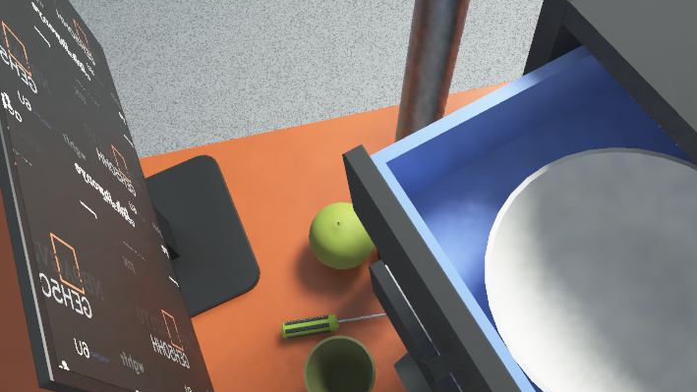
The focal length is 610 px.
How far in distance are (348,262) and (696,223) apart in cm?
44.9

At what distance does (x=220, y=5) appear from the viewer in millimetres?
2069

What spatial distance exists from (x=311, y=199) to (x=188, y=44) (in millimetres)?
1363

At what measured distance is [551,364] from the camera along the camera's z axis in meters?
0.32

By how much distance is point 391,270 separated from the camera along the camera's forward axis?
361mm

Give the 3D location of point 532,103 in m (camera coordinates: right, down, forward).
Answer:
(0.109, -0.055, 0.363)

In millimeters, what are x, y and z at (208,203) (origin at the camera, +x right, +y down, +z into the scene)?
(-193, 11, 840)

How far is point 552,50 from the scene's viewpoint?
14.25 inches

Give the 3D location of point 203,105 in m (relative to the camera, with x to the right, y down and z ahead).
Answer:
(-0.457, -0.284, 1.901)

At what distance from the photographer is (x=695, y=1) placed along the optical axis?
317mm

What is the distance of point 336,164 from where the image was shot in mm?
859

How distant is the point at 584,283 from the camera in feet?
1.15

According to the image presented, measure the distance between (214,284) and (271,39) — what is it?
1.35 meters

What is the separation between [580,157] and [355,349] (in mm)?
401

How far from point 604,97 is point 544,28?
0.258 ft

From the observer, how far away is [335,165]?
2.818 ft

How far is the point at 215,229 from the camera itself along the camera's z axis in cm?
82.3
